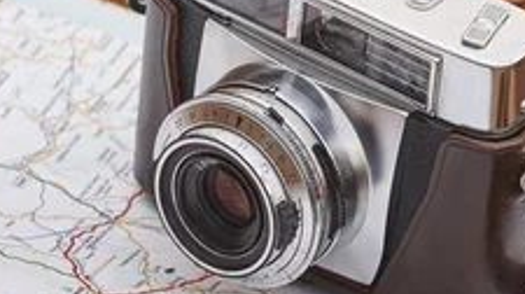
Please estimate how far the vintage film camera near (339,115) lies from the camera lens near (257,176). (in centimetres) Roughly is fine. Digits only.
3

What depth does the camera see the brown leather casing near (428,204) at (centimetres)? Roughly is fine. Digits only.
71

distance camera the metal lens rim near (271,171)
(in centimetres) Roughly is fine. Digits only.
70

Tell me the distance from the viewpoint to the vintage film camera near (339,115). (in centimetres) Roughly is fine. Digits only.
71

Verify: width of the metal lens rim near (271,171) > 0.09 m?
Nope

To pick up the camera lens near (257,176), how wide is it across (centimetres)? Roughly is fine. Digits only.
6

